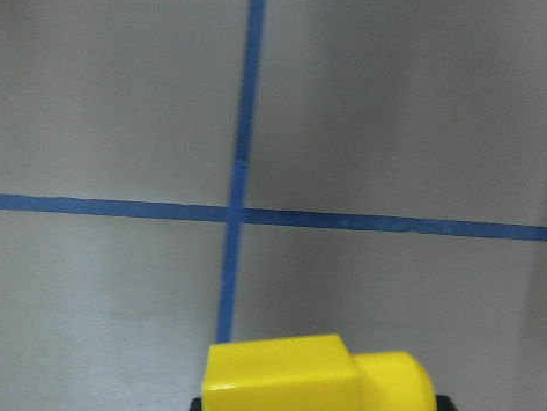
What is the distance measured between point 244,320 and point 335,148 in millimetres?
130

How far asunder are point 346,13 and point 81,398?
0.308 metres

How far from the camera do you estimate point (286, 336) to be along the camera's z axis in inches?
14.35

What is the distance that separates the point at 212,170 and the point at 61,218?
10.1 centimetres

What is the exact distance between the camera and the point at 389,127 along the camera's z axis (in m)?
0.357

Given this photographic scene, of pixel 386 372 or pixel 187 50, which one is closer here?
pixel 386 372

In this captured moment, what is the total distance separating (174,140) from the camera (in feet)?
1.139

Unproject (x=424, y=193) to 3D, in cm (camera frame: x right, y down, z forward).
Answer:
(10.3, -0.8, 36.2)

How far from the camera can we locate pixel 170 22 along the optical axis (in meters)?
0.341

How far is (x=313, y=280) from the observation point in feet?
1.189

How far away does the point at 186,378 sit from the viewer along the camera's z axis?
1.188ft

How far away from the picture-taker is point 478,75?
0.358 metres

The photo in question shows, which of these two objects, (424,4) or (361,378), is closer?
(361,378)

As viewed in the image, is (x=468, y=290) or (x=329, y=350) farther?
(x=468, y=290)

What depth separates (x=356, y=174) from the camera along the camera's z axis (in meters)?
0.358

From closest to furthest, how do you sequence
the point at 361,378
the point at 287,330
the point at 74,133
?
the point at 361,378
the point at 74,133
the point at 287,330

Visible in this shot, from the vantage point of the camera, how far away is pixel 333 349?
0.142 m

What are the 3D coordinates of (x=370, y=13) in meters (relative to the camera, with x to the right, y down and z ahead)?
(0.063, -0.123, 0.349)

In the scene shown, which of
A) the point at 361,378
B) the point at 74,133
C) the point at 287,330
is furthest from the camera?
the point at 287,330

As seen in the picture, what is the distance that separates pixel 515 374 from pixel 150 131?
1.003 feet

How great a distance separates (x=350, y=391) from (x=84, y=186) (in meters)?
0.266

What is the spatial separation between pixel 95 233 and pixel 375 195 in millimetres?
186

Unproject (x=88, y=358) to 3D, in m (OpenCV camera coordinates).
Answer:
(-0.123, 0.102, 0.356)
